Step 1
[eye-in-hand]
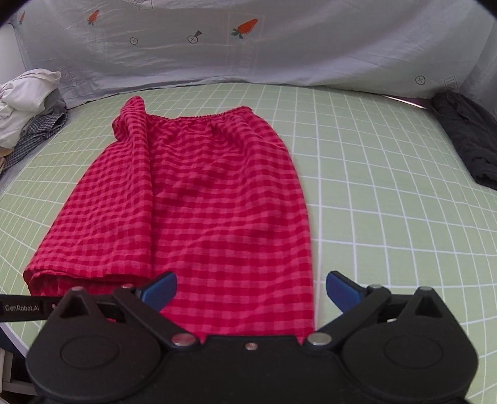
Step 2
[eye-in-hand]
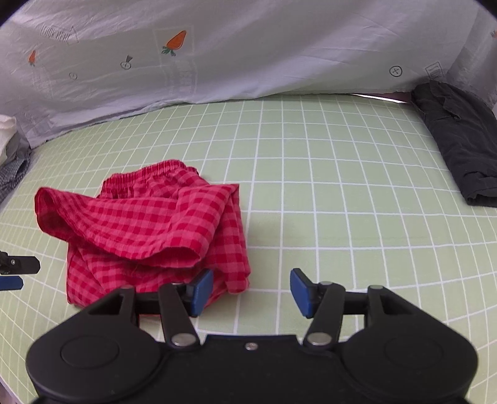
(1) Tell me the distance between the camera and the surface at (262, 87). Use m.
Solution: 0.400m
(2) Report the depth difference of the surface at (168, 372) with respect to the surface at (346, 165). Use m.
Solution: -0.253m
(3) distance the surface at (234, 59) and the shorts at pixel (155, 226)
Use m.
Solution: 0.360m
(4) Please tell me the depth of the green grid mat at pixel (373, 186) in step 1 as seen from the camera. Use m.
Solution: 0.273m
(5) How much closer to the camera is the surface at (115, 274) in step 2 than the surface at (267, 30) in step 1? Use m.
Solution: 0.201m
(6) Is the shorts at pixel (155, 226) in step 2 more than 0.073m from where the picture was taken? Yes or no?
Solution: yes
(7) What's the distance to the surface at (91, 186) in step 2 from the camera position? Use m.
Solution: 0.332m
